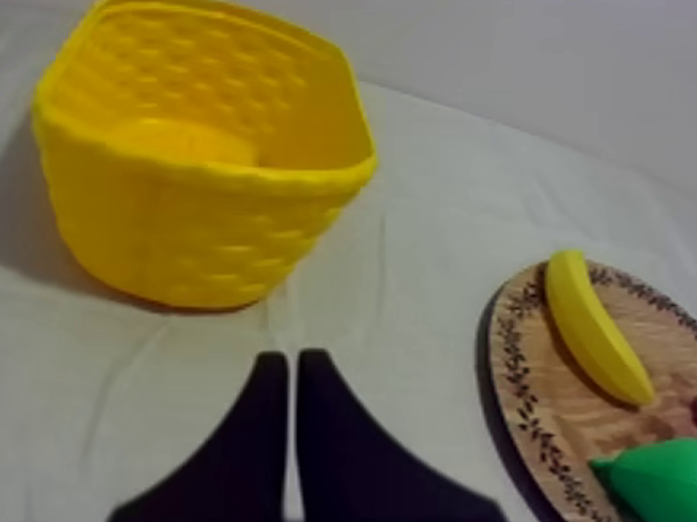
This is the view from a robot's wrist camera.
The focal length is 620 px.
Between the surface at (616, 476) and the surface at (70, 154), the one more in the foreground is the surface at (70, 154).
Between the surface at (529, 270) and the surface at (670, 251), the one more in the foreground is the surface at (529, 270).
Between the surface at (364, 345) and the surface at (558, 243), the one more in the foreground is the surface at (364, 345).
The surface at (492, 316) lies at roughly 44.3 centimeters from the camera.
A string stretched from the surface at (70, 154) to the surface at (529, 270) would measure 36.9 centimeters.
The estimated distance from the surface at (364, 345) to the surface at (670, 251) is 47.3 centimeters.
A straight line from the surface at (492, 316) to the surface at (616, 476) would be 14.9 centimeters long.
